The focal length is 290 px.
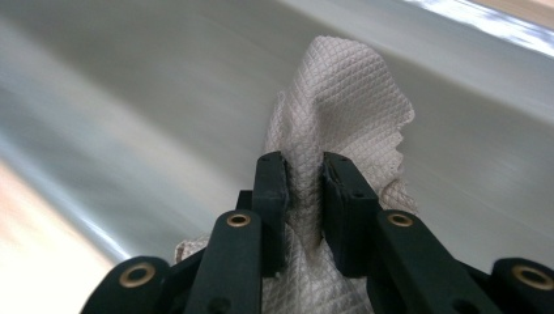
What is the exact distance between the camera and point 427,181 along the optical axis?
0.14 meters

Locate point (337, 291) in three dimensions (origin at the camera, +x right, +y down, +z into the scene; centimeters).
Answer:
(1.7, 3.8, 8.0)

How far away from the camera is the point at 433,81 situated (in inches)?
6.71

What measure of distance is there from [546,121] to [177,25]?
0.756 feet

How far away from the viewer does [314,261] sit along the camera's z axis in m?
0.09

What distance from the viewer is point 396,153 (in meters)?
0.13

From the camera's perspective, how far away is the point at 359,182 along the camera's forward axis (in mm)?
81

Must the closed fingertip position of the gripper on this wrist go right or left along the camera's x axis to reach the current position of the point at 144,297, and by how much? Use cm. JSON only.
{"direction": "left", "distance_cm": 3.3}

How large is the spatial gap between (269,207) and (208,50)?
138 millimetres

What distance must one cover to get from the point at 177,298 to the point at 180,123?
4.33 inches

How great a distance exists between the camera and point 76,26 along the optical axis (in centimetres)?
18.4

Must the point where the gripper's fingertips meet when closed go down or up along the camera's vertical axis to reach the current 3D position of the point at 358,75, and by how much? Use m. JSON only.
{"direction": "up", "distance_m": 0.041}

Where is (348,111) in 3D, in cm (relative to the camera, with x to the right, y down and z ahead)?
(3.1, -2.0, 12.5)

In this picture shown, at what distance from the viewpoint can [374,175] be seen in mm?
116

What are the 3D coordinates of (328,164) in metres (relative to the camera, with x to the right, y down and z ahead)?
(0.017, 0.002, 0.094)

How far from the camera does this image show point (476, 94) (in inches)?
6.55

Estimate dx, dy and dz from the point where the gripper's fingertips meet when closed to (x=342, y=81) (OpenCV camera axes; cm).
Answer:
(1.8, -3.7, 0.4)

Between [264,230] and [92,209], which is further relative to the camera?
[92,209]

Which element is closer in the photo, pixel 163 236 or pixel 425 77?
pixel 163 236

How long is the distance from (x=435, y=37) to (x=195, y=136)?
172 mm

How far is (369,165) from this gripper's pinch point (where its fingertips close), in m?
0.03

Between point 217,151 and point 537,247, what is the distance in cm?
15.6

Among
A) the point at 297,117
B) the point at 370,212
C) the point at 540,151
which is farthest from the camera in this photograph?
the point at 540,151

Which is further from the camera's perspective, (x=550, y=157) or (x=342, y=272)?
(x=550, y=157)

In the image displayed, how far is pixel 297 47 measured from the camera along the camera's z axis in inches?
7.16

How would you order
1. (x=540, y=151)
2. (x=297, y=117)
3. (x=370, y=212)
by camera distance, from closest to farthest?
1. (x=370, y=212)
2. (x=297, y=117)
3. (x=540, y=151)

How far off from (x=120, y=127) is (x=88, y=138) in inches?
0.67
